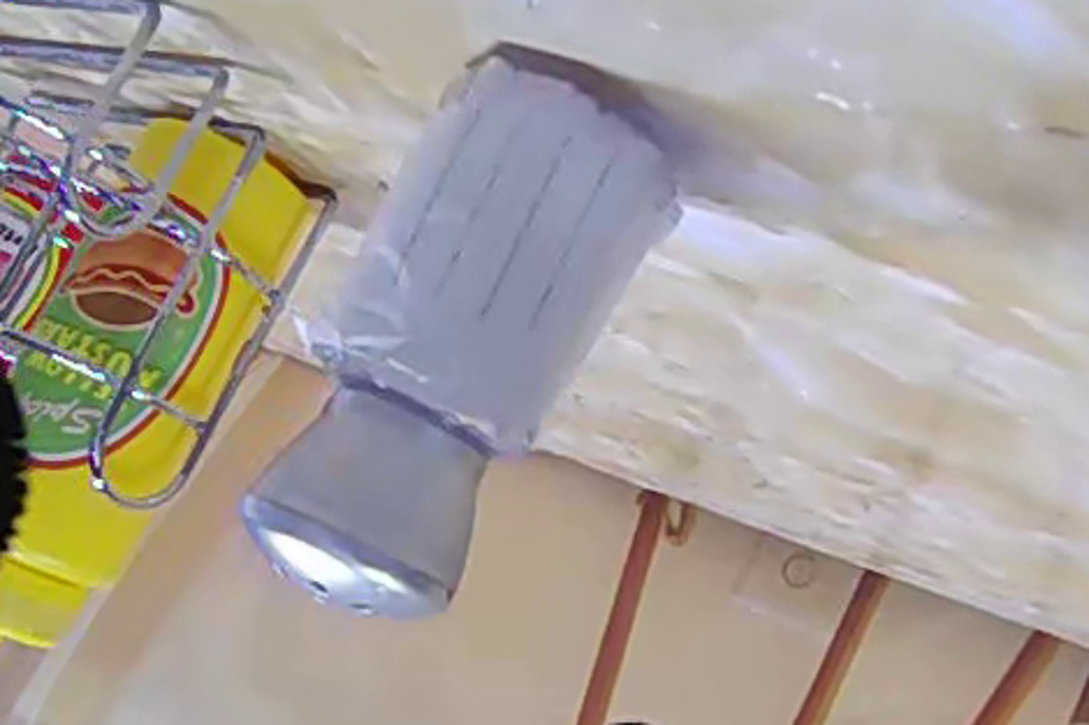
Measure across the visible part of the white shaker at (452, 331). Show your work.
Actual size ~ 3.9 cm
Endpoints: (348, 269), (557, 393)
Size in pixels = sqrt((557 - 348)**2 + (393 - 269)**2) = 243 px
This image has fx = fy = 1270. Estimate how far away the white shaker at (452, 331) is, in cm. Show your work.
Distance = focal length * actual size / size in pixels = 1270 * 3.9 / 243 = 20.4 cm
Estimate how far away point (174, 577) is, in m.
0.595
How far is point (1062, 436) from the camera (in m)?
0.256
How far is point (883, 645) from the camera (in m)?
0.487
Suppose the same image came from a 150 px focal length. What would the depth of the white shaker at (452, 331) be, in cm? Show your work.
Distance = focal length * actual size / size in pixels = 150 * 3.9 / 243 = 2.4 cm
